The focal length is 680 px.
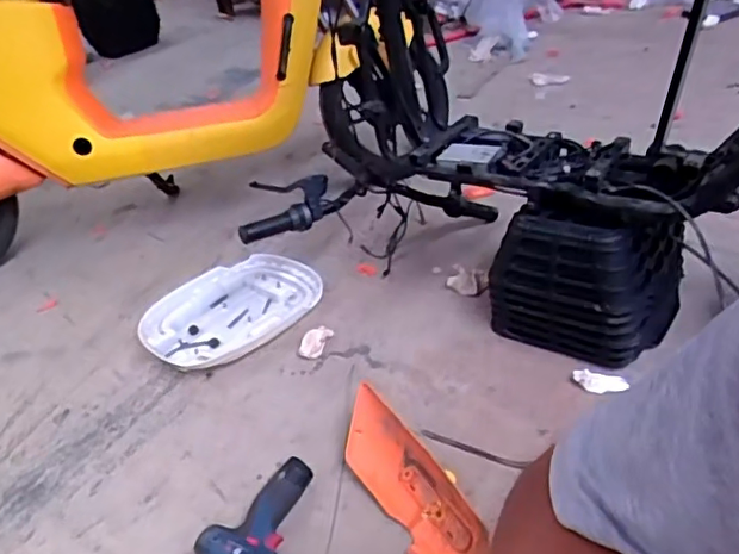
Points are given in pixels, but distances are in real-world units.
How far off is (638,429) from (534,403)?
82.7 cm

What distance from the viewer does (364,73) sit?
1758mm

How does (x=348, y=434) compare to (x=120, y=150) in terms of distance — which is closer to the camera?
(x=348, y=434)

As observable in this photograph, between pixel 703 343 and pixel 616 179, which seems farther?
pixel 616 179

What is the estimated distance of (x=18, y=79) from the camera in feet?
4.625

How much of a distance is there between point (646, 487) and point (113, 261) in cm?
153.1

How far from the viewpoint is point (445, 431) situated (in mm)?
1075

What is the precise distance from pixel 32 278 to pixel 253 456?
32.49 inches

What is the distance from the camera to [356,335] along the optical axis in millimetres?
1286

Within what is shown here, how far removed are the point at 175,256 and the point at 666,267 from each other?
41.78 inches

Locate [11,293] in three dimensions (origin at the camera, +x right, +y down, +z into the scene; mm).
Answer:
(-812, 38, 1534)

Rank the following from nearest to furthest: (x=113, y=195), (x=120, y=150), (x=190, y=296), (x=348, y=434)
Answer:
(x=348, y=434) < (x=190, y=296) < (x=120, y=150) < (x=113, y=195)

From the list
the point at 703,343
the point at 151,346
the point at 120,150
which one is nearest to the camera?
the point at 703,343

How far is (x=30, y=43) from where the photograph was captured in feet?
4.610

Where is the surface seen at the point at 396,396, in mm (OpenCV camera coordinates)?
(45, 199, 1139)

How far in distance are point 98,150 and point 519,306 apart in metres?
0.991

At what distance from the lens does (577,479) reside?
13.43 inches

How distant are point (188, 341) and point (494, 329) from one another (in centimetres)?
58.0

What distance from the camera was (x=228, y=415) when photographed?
114.4 centimetres

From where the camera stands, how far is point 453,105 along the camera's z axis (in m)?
2.253

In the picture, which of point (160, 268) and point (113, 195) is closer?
point (160, 268)

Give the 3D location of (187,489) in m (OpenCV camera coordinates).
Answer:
(-0.277, 0.324, 1.038)

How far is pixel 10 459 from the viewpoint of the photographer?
113.7cm
